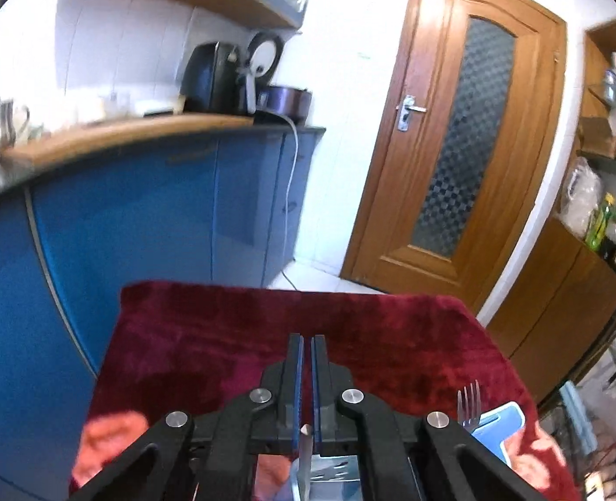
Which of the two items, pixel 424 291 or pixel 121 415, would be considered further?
pixel 424 291

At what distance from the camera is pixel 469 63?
862 millimetres

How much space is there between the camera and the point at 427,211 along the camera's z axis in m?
1.238

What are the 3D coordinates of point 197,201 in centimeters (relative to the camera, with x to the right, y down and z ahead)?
(-26.9, -12.3, 61.6)

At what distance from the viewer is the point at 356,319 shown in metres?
0.380

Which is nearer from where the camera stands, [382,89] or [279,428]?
[279,428]

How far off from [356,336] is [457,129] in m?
1.141

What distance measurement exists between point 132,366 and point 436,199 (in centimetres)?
132.0

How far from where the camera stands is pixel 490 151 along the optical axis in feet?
3.301

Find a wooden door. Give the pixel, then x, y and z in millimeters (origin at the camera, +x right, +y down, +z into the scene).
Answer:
[461, 147], at (705, -494, 1053)

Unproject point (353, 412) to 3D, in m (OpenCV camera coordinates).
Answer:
(0.014, 0.048, 0.069)

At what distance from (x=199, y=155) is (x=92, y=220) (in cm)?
29.2

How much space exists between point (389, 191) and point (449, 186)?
299mm

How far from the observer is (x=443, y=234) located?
4.125ft

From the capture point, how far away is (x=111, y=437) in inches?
6.10

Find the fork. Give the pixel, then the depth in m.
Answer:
(469,404), 0.136 m

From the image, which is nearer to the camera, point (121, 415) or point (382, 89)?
point (121, 415)

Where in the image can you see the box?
(324, 499)

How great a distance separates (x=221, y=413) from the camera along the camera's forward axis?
2.67 inches

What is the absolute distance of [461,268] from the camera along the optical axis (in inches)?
50.44
